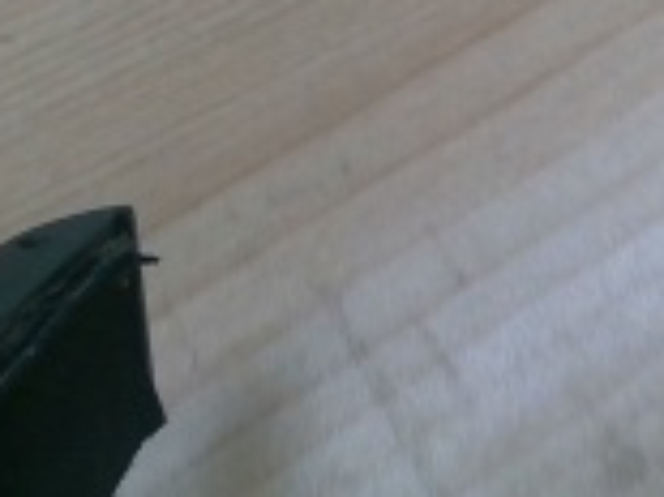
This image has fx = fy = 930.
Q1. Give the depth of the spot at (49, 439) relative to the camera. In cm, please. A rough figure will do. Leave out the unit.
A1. 8

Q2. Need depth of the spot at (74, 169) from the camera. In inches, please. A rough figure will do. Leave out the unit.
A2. 5

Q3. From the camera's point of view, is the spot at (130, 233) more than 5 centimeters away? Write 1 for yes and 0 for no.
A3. 1

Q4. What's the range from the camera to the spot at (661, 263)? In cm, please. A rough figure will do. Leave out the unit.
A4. 12

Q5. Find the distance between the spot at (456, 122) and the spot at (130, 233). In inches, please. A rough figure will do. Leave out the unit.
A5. 2

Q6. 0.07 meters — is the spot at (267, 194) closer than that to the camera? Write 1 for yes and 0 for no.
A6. 0

